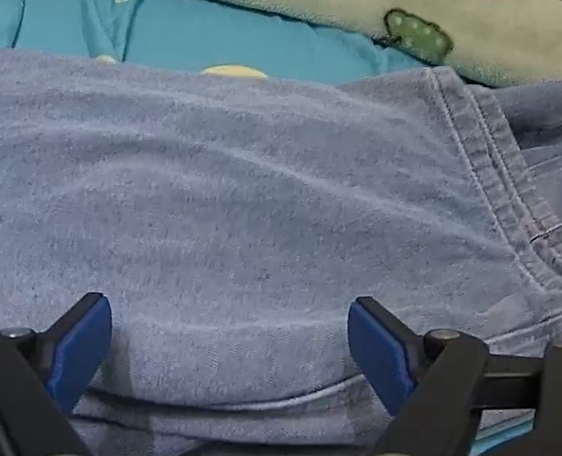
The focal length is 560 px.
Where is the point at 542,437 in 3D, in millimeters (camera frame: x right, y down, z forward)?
(36, 29, 67)

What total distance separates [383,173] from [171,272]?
118mm

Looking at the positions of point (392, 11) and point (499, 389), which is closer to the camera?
point (499, 389)

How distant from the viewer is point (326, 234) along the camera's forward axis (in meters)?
0.23

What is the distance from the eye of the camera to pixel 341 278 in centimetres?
22.5

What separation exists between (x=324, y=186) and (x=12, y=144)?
0.14 meters

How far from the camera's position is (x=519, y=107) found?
368 millimetres

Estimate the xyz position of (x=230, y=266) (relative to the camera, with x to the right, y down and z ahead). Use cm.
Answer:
(-2.0, 1.5, 21.4)

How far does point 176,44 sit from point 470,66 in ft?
0.91

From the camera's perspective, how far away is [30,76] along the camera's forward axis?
24.5cm

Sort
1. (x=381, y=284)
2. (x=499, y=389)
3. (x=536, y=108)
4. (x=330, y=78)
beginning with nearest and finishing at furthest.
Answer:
(x=499, y=389) < (x=381, y=284) < (x=536, y=108) < (x=330, y=78)

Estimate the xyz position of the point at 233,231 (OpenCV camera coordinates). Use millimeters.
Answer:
(-19, 1, 222)

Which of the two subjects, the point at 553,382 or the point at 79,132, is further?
the point at 79,132

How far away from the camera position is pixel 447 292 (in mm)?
238

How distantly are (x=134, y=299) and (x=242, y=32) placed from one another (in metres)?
0.35

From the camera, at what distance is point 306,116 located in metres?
0.28

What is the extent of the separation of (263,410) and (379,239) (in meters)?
0.10

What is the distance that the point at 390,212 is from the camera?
246mm

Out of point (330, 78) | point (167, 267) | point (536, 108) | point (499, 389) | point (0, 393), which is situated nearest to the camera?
point (0, 393)

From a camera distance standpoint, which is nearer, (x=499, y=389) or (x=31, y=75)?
(x=499, y=389)

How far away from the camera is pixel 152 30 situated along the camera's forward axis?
0.46 meters

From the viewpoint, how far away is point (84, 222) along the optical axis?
0.667 ft

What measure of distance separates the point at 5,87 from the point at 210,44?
243 mm
